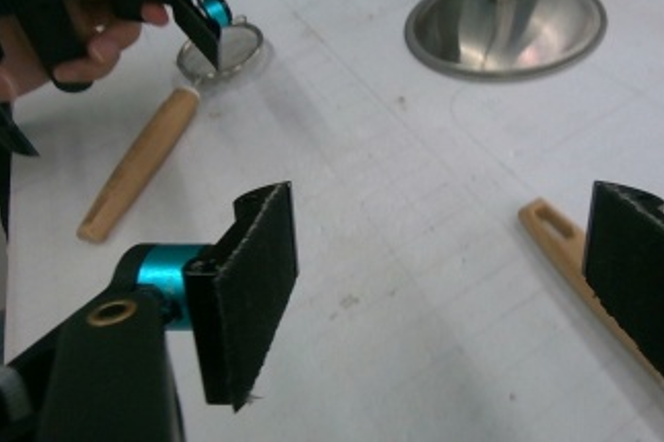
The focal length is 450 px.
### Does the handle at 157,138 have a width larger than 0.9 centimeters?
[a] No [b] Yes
b

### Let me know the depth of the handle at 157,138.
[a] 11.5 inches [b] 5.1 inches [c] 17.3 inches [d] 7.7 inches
a

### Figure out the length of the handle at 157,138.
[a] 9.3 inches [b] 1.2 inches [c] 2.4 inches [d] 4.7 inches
d

